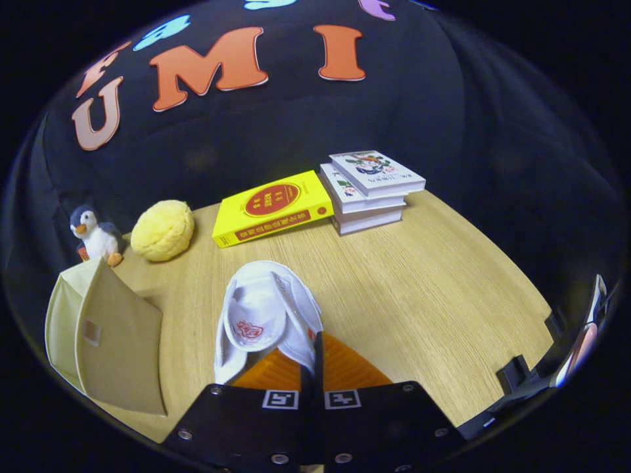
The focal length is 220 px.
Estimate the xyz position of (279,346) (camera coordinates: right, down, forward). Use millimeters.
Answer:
(-21, 75, 112)

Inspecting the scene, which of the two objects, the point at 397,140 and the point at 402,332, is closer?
the point at 402,332

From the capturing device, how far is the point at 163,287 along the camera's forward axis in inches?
14.06

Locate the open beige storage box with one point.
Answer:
(106, 342)

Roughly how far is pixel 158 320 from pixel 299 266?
29.0cm

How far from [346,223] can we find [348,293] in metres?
0.17

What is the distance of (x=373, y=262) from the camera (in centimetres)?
38.4

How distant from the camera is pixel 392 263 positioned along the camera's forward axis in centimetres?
37.6

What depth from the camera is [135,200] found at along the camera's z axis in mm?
574

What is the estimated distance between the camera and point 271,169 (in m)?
0.65

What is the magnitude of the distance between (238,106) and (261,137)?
142 mm

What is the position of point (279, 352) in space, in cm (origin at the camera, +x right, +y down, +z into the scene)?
(-2.1, 7.9, 11.0)

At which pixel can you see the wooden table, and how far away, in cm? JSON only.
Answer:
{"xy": [422, 295], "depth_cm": 30.6}

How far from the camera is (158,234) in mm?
366

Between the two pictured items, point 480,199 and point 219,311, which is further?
point 480,199

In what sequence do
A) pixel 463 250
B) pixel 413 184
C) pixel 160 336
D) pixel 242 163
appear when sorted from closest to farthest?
pixel 160 336 < pixel 463 250 < pixel 413 184 < pixel 242 163

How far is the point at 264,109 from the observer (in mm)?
516

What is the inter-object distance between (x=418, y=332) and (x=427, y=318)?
3.1cm

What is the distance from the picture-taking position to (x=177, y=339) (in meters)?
0.26

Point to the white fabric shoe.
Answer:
(261, 315)
